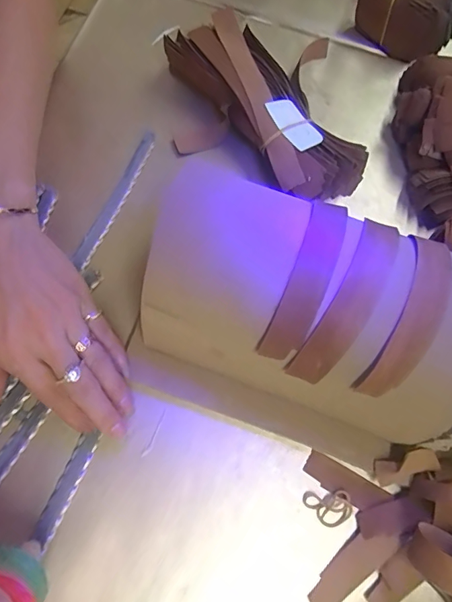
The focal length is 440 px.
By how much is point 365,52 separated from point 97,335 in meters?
0.36

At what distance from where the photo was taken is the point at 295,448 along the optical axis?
30.4 cm

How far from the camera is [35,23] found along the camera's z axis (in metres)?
0.30

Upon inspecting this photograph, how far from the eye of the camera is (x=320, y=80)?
388mm

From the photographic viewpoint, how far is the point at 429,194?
34.3cm

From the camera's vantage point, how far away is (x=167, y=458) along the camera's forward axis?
0.30 m

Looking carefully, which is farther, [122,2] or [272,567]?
[122,2]

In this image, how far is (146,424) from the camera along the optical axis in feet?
0.98

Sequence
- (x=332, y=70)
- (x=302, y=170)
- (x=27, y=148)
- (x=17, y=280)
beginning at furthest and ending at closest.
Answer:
(x=332, y=70)
(x=302, y=170)
(x=27, y=148)
(x=17, y=280)

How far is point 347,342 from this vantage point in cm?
23.1

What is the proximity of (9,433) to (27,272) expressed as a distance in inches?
4.47

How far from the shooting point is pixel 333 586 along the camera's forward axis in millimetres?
287

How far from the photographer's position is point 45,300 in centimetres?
25.5

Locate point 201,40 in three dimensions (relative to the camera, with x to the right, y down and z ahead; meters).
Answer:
(-0.020, -0.214, 0.345)

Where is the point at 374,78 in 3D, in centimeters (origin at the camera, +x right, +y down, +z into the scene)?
(13.6, -20.5, 39.1)

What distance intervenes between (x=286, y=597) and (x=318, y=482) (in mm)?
68

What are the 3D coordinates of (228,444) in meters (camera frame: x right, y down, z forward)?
(0.001, 0.094, 0.298)

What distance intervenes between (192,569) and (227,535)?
1.12 inches

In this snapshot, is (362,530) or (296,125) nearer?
(362,530)

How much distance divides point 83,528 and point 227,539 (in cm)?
9.0

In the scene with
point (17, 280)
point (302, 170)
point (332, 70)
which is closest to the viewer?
point (17, 280)

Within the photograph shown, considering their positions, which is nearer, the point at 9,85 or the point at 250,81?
the point at 9,85

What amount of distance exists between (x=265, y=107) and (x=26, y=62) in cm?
17.7
